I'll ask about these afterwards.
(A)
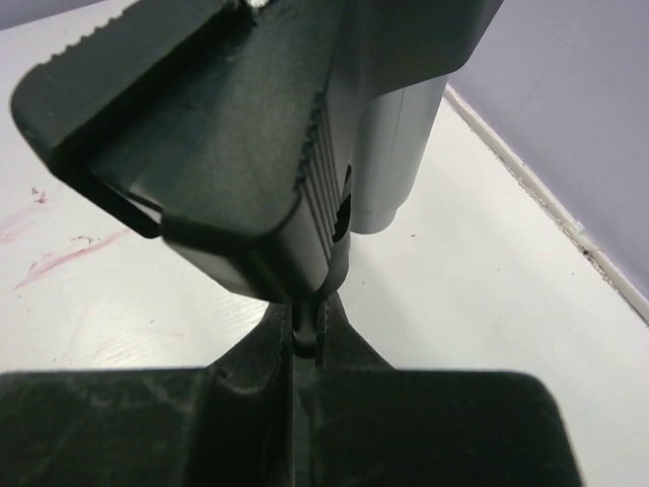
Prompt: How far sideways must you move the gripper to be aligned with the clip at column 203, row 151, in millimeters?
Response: Seen from the wrist camera, the clip at column 203, row 151 is offset from the fingertips by 13 millimetres left.

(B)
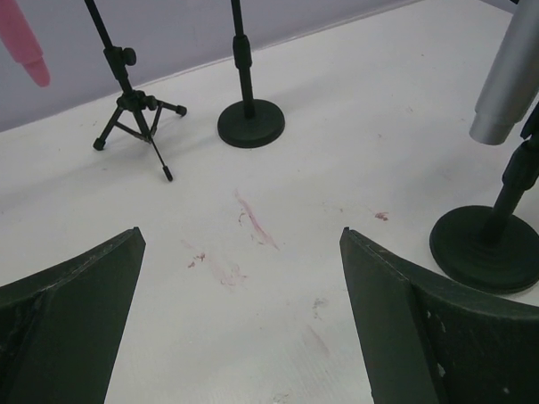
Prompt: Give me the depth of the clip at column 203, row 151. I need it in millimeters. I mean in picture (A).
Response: The camera sees the clip at column 203, row 151 at a depth of 60 millimetres.

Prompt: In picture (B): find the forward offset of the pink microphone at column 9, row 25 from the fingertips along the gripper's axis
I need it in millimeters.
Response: The approach depth from the fingertips to the pink microphone at column 9, row 25 is about 282 millimetres.

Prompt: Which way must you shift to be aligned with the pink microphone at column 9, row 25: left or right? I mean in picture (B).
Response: To grasp the pink microphone at column 9, row 25, the jaws have to slide left.

